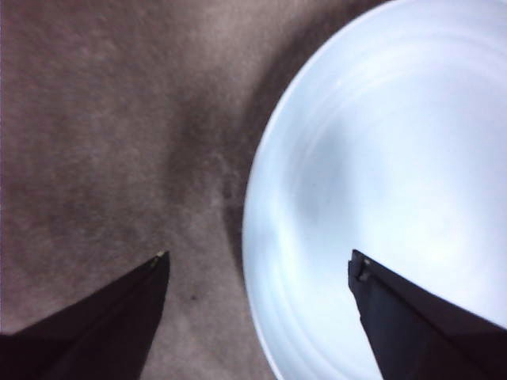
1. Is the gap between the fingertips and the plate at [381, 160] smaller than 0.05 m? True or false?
false
